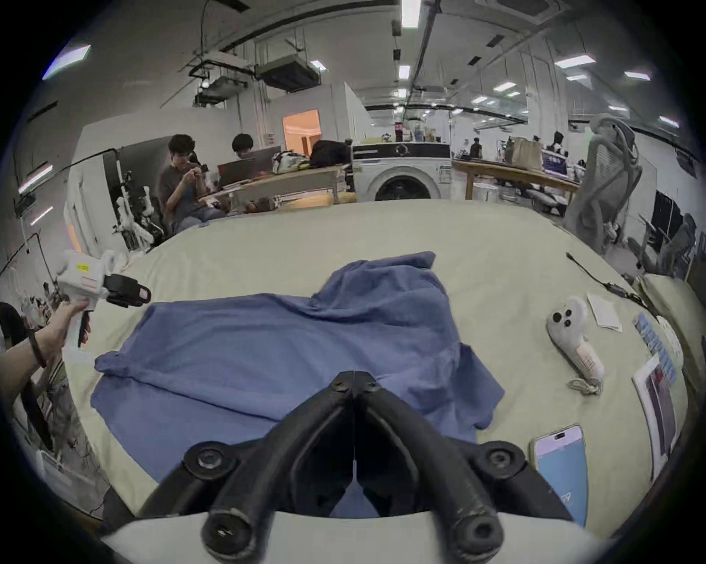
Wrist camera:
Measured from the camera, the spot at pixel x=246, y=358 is 231 mm away.
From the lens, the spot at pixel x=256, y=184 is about 1052 mm away.
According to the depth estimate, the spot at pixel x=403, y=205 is 810 mm from the camera.
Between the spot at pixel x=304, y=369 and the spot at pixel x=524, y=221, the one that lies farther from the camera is the spot at pixel x=524, y=221.
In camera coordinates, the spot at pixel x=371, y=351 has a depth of 225 mm.
